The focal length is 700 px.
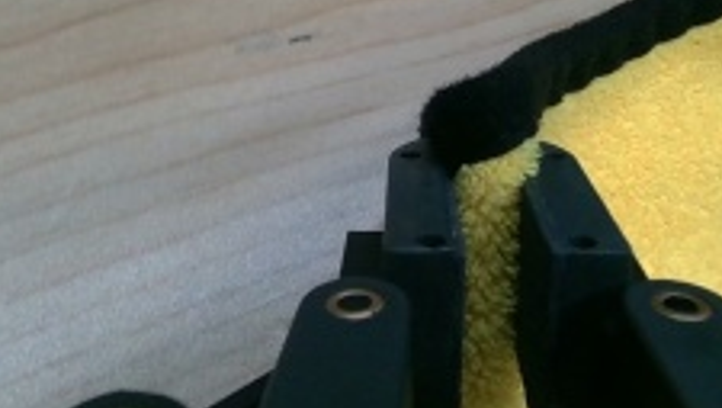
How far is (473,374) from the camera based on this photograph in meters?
0.09

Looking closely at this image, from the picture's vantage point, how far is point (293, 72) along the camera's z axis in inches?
5.62

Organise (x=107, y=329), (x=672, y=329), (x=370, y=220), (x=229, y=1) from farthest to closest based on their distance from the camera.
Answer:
(x=229, y=1) > (x=370, y=220) > (x=107, y=329) > (x=672, y=329)

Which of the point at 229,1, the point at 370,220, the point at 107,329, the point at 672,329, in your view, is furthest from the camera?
the point at 229,1

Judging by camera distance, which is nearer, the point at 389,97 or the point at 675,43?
the point at 675,43

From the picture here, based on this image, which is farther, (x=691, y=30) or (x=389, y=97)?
(x=389, y=97)

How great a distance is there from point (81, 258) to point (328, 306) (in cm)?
5.8

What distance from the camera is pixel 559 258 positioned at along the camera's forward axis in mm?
73

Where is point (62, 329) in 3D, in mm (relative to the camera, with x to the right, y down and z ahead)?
(-44, 18, 107)

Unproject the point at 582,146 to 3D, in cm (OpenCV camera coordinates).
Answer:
(3.6, -0.9, 11.0)

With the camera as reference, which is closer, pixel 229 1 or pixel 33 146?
pixel 33 146

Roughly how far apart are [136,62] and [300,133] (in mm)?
34

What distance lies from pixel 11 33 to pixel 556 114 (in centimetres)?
10.0

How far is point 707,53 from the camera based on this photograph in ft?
0.39

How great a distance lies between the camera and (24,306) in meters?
0.11

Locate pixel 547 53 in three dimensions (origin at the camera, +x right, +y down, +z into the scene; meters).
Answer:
(0.028, -0.023, 0.102)

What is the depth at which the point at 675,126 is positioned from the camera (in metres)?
0.12

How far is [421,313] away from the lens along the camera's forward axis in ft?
0.25

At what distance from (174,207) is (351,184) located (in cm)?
3.2

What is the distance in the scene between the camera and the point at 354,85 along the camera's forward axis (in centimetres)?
14.5

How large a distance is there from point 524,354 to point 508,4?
11.1cm

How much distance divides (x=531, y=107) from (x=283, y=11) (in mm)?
74

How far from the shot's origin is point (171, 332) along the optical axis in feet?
0.36
